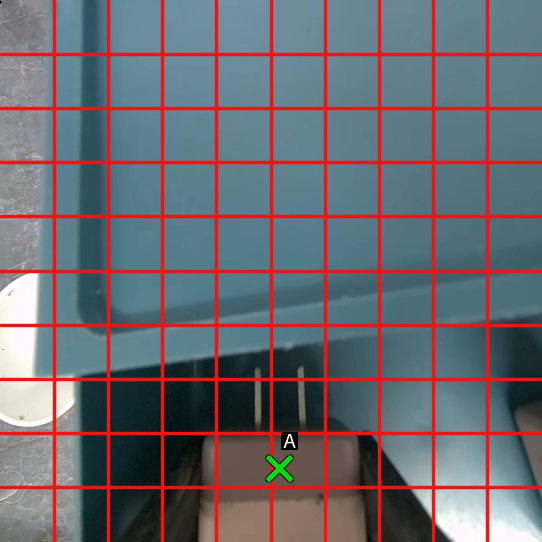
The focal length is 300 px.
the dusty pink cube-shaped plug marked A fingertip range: 0.022m
